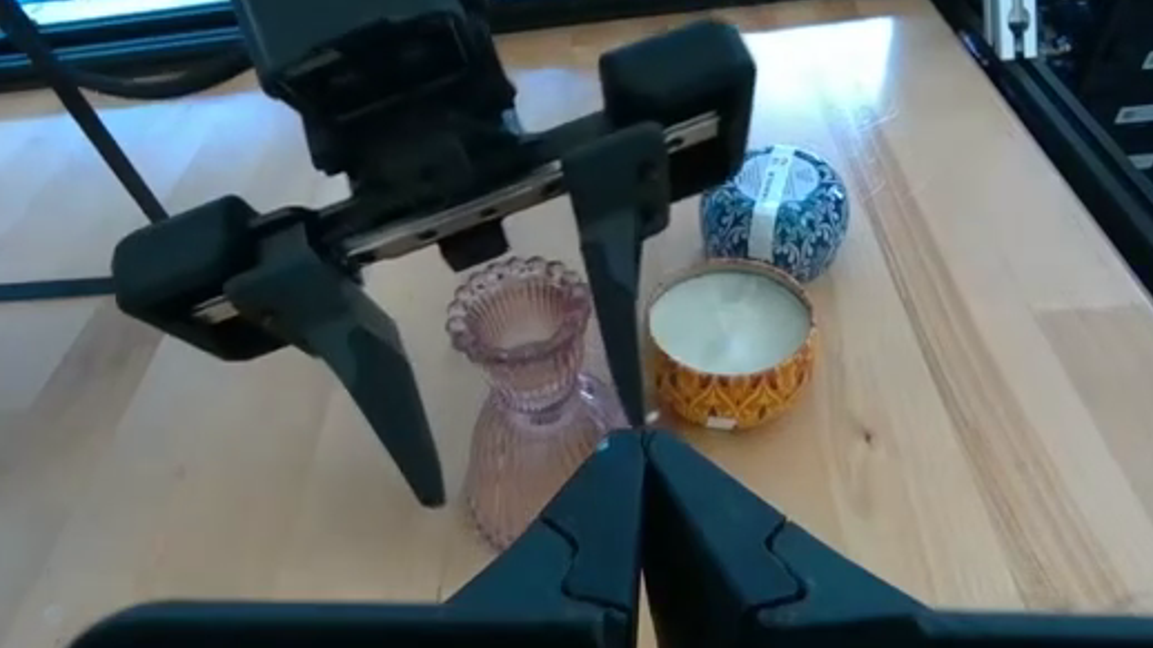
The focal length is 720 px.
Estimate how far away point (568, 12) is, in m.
0.49
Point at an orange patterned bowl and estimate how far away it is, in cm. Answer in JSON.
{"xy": [731, 328], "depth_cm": 25.4}
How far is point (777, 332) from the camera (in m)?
0.25
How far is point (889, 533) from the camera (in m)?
0.23
